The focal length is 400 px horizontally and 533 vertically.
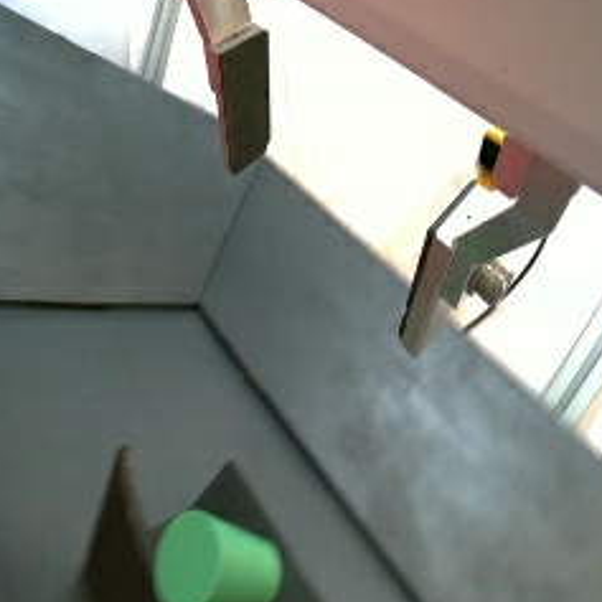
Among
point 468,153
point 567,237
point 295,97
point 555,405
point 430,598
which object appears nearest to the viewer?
point 430,598

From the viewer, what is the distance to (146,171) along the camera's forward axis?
1.513 feet

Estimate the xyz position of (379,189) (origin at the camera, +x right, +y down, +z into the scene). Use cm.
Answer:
(11.9, -12.7, 60.5)

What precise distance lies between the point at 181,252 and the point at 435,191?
353mm

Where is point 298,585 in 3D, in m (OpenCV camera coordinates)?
(-0.002, 0.140, 0.256)

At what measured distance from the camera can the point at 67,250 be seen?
38.3 cm

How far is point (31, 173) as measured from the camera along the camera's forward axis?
14.34 inches

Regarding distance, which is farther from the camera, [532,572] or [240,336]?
[240,336]

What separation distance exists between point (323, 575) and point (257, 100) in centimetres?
28.1

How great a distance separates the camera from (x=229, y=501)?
28.6 centimetres

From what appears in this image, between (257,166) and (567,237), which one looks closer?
(567,237)

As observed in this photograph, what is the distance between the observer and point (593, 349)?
44.1 cm

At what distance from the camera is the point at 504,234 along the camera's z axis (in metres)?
0.09

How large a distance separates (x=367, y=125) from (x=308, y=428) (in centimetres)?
37.7

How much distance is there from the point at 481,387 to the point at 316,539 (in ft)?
0.70

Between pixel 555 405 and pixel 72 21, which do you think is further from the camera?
pixel 72 21

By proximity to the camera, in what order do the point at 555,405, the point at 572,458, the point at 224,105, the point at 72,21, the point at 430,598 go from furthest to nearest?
the point at 72,21 → the point at 555,405 → the point at 572,458 → the point at 430,598 → the point at 224,105

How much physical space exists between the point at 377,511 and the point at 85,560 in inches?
9.74

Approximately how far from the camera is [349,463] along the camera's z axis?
15.59 inches

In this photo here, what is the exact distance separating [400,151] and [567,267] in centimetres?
24.9

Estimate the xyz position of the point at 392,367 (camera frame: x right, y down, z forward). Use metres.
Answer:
(0.101, 0.055, 0.441)

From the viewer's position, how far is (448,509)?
0.37 meters

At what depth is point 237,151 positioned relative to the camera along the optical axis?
155mm
